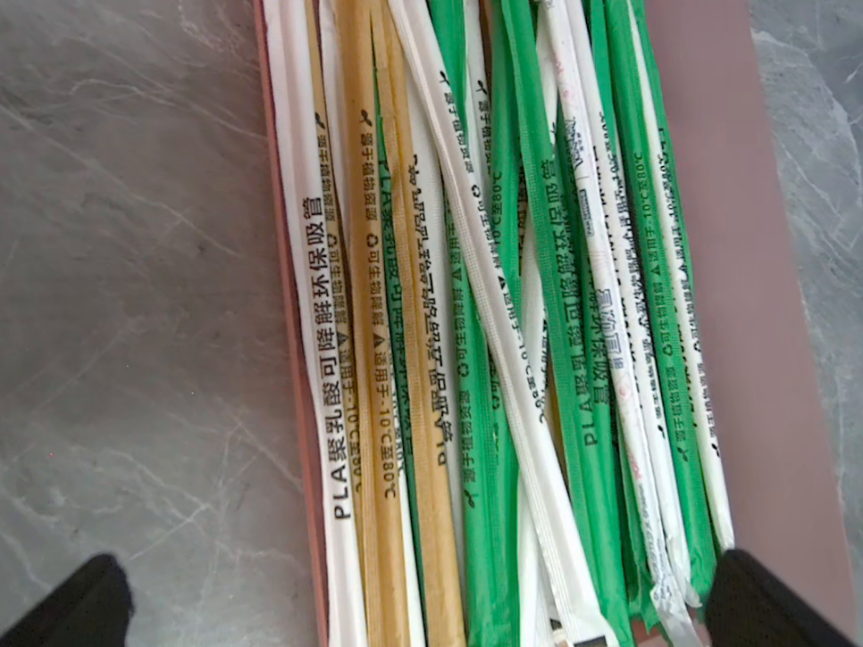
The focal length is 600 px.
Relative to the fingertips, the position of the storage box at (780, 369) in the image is higher.
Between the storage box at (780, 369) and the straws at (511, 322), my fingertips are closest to the straws.
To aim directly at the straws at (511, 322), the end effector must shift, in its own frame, down.
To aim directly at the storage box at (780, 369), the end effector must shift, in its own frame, down.
